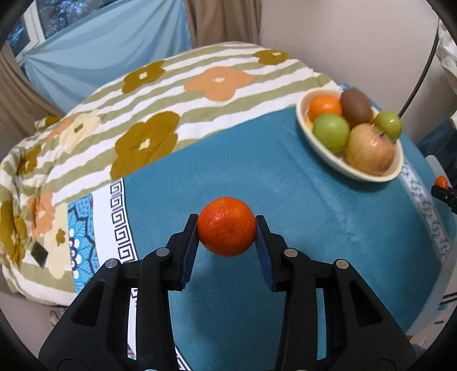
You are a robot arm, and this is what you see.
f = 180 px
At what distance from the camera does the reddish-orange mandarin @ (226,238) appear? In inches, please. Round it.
It's roughly 4 inches from the lens.

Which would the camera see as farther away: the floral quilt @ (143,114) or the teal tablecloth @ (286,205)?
My answer is the floral quilt.

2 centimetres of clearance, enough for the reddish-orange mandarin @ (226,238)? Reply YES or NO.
NO

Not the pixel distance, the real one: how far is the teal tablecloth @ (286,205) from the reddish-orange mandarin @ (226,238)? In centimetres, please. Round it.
About 12 centimetres, straight-line.

